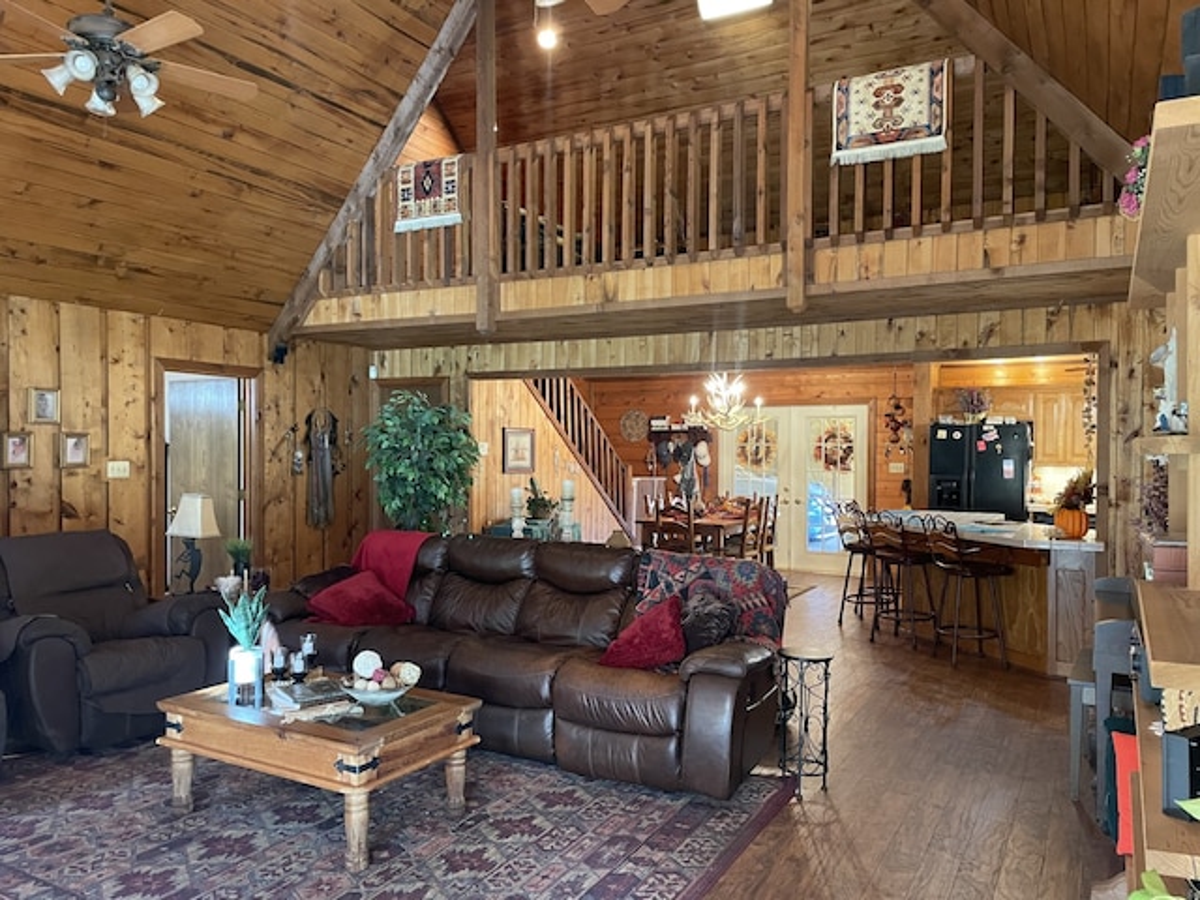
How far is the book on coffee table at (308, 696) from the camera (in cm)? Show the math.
Endpoints: (266, 699), (342, 686)
Real span ~ 31.8 cm
Span in pixels = sqrt((342 - 266)**2 + (699 - 686)**2) = 77 px
Focal length ~ 850 px
Distance = focal length * real span / span in pixels = 850 * 31.8 / 77 = 351.0 cm
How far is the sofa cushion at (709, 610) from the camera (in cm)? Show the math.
Endpoints: (700, 577), (699, 650)
Real span ~ 35.0 cm
Span in pixels = sqrt((700 - 699)**2 + (650 - 577)**2) = 73 px
Distance = focal length * real span / span in pixels = 850 * 35.0 / 73 = 407.5 cm
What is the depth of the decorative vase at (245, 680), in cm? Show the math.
Endpoints: (245, 647), (245, 707)
Real span ~ 24.6 cm
Span in pixels = 707 - 647 = 60 px
Distance = focal length * real span / span in pixels = 850 * 24.6 / 60 = 348.5 cm
